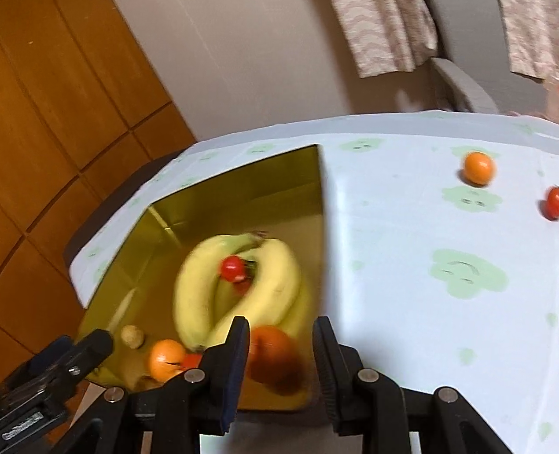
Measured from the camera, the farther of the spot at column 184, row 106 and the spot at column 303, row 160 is the spot at column 184, row 106.
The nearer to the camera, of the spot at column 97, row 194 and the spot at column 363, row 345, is the spot at column 363, row 345.
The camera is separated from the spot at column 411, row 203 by 25.2 cm.
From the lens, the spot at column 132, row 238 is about 34.4 cm away.
